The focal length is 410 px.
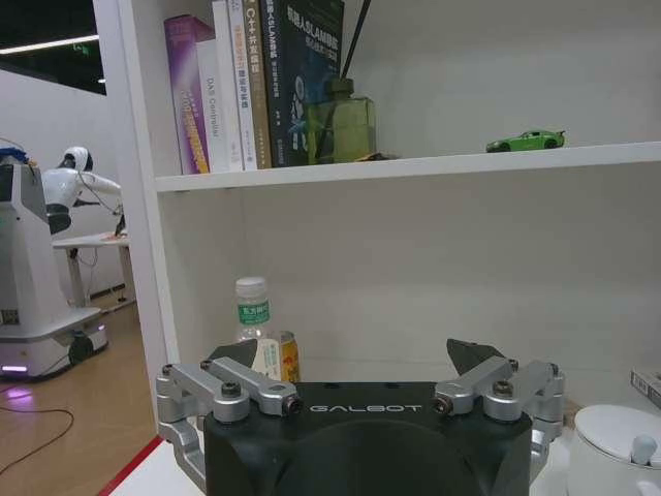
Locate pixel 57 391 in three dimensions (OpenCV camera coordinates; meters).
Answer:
(-1.578, 0.792, 2.317)

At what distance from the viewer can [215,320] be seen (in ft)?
2.108

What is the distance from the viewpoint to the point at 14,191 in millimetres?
2297

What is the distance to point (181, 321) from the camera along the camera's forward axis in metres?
0.554

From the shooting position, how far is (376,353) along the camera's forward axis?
73.7 centimetres

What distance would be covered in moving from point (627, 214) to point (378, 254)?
1.253 ft

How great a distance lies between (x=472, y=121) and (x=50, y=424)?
234.8 cm

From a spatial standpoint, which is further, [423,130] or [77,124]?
[77,124]

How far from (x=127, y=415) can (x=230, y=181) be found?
197.9cm

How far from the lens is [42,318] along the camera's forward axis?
2442 mm

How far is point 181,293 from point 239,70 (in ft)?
0.996

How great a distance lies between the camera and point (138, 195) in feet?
2.572

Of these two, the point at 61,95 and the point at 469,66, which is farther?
the point at 61,95

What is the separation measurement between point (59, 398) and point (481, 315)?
2.452m

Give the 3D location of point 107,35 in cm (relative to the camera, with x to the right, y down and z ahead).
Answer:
(-41.4, -40.4, 74.5)

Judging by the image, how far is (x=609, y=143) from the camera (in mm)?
589

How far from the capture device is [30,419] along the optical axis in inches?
80.68

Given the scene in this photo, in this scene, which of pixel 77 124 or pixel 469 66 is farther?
pixel 77 124

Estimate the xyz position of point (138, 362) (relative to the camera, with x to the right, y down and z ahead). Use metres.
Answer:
(-1.257, 0.709, 2.635)

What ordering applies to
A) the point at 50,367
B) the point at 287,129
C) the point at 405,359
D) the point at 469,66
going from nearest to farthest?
the point at 287,129, the point at 469,66, the point at 405,359, the point at 50,367

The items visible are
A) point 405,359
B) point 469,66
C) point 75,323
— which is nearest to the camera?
point 469,66

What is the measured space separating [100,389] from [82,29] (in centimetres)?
547.2

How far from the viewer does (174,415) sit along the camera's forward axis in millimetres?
170
